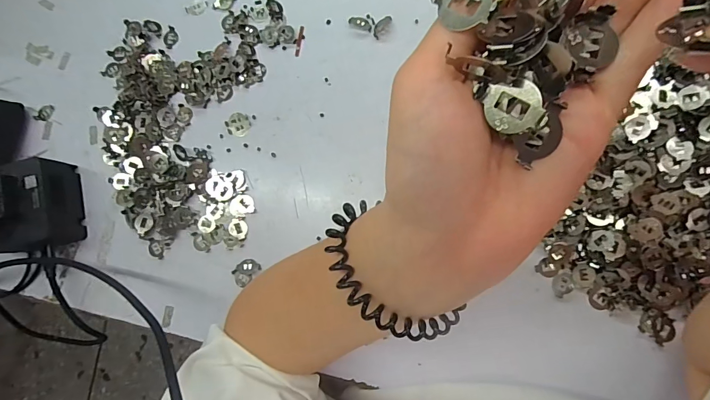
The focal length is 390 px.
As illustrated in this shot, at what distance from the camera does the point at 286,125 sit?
36.5 cm

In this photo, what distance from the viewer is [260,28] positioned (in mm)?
376

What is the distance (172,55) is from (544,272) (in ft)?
1.318

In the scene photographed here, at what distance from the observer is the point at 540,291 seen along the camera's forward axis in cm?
31.9

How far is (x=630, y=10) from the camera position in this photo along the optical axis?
0.125m

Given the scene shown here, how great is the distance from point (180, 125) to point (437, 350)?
316mm

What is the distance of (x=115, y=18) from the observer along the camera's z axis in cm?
40.4

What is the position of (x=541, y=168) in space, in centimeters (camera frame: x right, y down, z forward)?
(6.4, -1.1, 13.3)

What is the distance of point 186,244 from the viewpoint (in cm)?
36.7

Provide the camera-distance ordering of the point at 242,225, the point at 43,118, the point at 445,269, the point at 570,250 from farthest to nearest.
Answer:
the point at 43,118, the point at 242,225, the point at 570,250, the point at 445,269

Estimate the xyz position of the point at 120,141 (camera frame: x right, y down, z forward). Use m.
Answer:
(-0.227, -0.057, 0.378)

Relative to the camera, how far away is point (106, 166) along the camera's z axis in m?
0.385

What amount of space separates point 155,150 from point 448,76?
1.108ft

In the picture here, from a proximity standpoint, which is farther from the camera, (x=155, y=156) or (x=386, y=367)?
(x=155, y=156)

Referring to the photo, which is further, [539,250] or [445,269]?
[539,250]

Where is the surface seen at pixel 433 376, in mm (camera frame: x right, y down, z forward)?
(66, 147, 325)

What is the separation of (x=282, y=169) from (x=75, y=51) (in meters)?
0.264

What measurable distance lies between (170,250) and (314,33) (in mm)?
249

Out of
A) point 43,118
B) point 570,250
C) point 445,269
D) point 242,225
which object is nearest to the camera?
point 445,269

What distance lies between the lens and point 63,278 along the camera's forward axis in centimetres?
38.2

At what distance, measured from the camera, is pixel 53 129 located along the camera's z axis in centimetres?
40.2

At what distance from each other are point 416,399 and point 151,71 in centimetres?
38.7

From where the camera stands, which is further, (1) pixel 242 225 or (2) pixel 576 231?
(1) pixel 242 225
